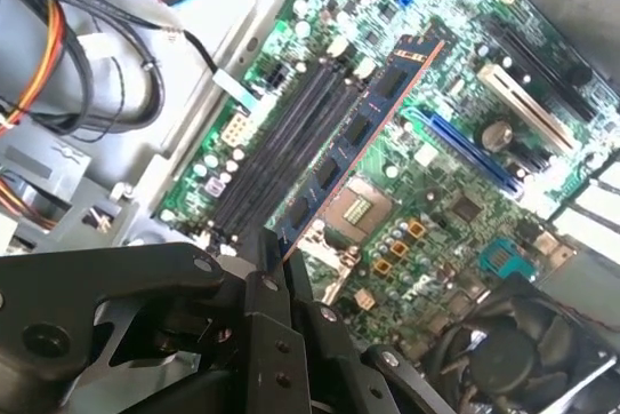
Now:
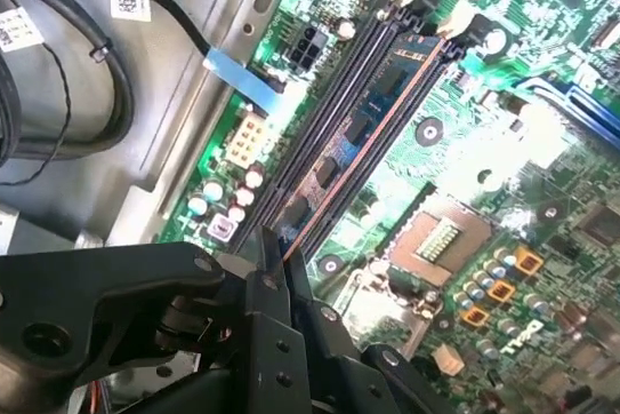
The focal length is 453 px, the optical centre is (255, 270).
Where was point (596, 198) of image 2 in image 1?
[457, 189]
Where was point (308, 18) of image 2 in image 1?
[279, 58]
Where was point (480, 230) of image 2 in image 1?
[385, 204]
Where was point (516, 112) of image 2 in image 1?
[403, 127]
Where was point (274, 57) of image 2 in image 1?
[256, 79]
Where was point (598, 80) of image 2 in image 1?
[453, 113]
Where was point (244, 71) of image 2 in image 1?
[238, 85]
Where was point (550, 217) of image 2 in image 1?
[430, 200]
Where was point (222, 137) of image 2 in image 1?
[219, 126]
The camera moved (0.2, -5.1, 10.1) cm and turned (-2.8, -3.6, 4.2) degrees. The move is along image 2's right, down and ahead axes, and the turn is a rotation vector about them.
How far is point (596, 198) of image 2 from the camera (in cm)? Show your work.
Same point in image 1: (457, 189)
Lens distortion: small
With the camera's turn undone = (457, 189) rotated by (2.8, 3.6, -4.2) degrees = (487, 147)
Parallax in x = 487 - 596 = -109 px
Pixels from centre = 487 - 255 = 232 px
Depth = (focal length · move right - pixels from centre · move ahead) / parallax = (453 · 0.2 - 232 · 10.1) / (-109) = (90.6 - 2343.2) / (-109) = -2252.6 / (-109) = 20.7 cm
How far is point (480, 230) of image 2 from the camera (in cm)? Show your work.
Same point in image 1: (385, 204)
Lens distortion: small
With the camera's turn undone = (385, 204) rotated by (2.8, 3.6, -4.2) degrees = (412, 169)
Parallax in x = 412 - 480 = -68 px
Pixels from centre = 412 - 255 = 157 px
Depth = (focal length · move right - pixels from centre · move ahead) / parallax = (453 · 0.2 - 157 · 10.1) / (-68) = (90.6 - 1585.7) / (-68) = -1495.1 / (-68) = 22.0 cm
